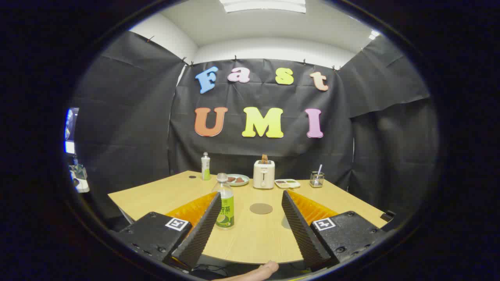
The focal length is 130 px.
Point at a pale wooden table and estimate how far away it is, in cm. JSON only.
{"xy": [172, 195], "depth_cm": 44.2}
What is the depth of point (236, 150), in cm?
100.1
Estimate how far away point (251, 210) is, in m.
0.42
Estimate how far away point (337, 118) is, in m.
0.97
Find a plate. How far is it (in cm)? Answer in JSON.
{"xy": [239, 179], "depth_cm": 81.7}
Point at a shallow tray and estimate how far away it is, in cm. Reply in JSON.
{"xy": [287, 183], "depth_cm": 74.4}
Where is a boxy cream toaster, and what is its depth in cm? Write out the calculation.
Position in the image: (264, 174)
Edges: (253, 174), (274, 174)
Apparent span = 274 - 253 = 21 px
Actual span ≈ 11.8 cm
Depth = focal length × actual span / apparent span = 130 × 11.8 / 21 = 73.0 cm
